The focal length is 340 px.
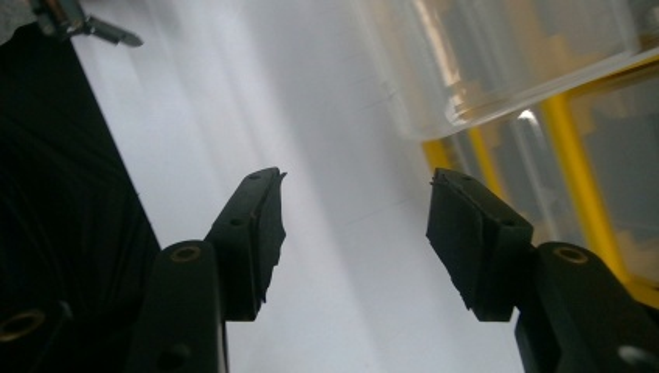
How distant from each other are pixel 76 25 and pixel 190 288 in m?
0.356

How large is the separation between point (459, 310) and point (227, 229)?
0.418 metres

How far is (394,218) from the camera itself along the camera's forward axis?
1.347ft

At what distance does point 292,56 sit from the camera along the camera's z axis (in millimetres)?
394

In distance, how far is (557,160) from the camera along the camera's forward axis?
0.668 feet

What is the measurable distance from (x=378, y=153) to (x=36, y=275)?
0.424m

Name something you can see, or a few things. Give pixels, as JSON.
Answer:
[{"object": "clear drawer", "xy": [505, 62]}]

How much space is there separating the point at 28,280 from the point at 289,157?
330mm

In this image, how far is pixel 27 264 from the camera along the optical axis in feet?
1.261

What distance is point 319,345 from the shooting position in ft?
1.356

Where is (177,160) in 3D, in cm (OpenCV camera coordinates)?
(-17.4, -2.9, 38.9)

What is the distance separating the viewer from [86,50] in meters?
0.376

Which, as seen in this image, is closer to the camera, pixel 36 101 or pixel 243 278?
pixel 243 278

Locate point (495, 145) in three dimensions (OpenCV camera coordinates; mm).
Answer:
(136, -33, 276)

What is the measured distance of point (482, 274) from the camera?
0.079 m

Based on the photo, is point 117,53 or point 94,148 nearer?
point 117,53

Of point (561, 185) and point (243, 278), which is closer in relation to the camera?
point (243, 278)

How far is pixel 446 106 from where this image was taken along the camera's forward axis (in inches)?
12.48
